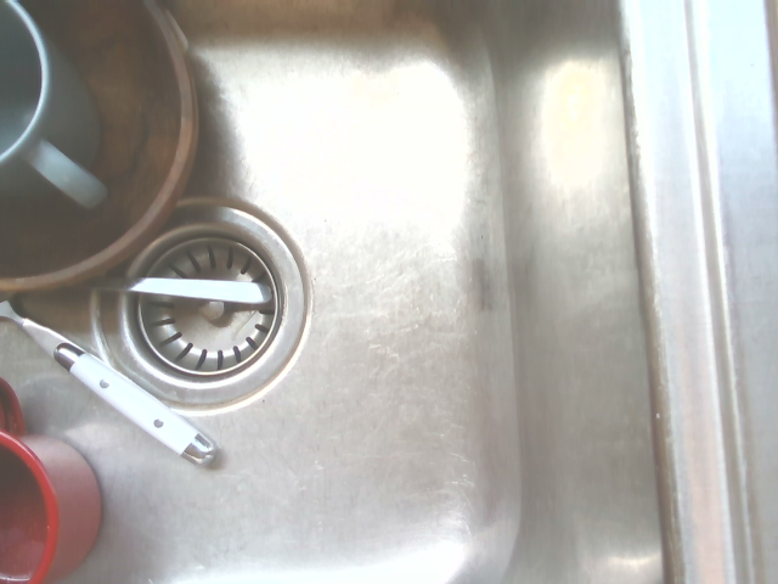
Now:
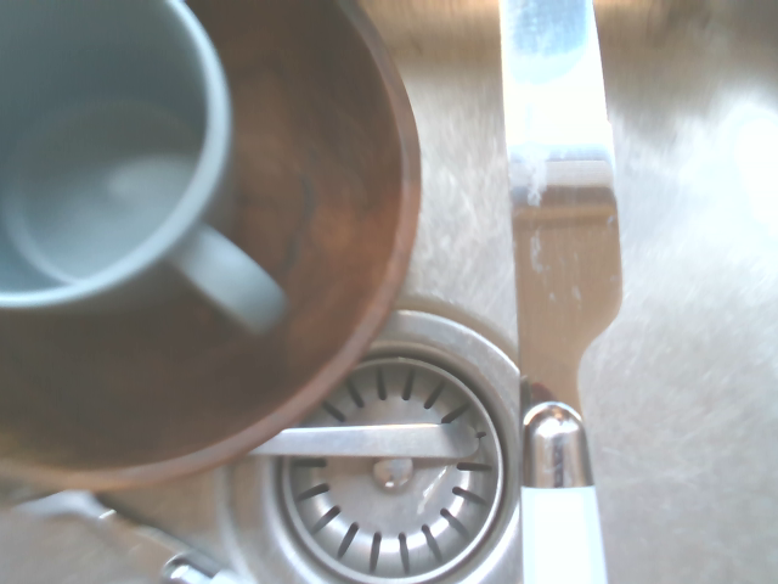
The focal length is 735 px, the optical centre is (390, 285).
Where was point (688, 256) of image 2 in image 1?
[396, 174]
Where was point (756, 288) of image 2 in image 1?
[438, 197]
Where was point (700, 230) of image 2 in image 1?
[406, 158]
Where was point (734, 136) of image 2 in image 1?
[434, 95]
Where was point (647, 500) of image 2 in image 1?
[355, 327]
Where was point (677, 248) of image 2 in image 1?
[390, 169]
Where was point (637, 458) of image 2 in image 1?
[352, 301]
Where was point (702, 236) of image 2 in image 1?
[406, 162]
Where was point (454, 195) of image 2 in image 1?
[246, 128]
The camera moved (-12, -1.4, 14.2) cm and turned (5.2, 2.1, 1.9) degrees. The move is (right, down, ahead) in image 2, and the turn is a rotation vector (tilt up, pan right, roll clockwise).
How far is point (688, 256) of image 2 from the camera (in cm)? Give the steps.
In image 1: (396, 174)
Lens distortion: small
Corrected for the turn = (396, 174) rotated by (-5.2, -2.1, -1.9) degrees = (367, 242)
Disparity in x = 367 - 688 = -321 px
Pixels from centre = 367 - 390 = -23 px
Depth = (focal length · move right - pixels from centre · move ahead) / disparity = (735 · (-12) - (-23) · 14.2) / (-321) = (-8820 - (-326.6)) / (-321) = -8493.4 / (-321) = 26.5 cm
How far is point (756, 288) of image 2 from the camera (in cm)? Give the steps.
In image 1: (438, 197)
Lens distortion: small
Corrected for the turn = (438, 197) rotated by (-5.2, -2.1, -1.9) degrees = (409, 263)
Disparity in x = 409 - 756 = -347 px
Pixels from centre = 409 - 390 = 19 px
Depth = (focal length · move right - pixels from centre · move ahead) / disparity = (735 · (-12) - 19 · 14.2) / (-347) = (-8820 - 269.8) / (-347) = -9089.8 / (-347) = 26.2 cm
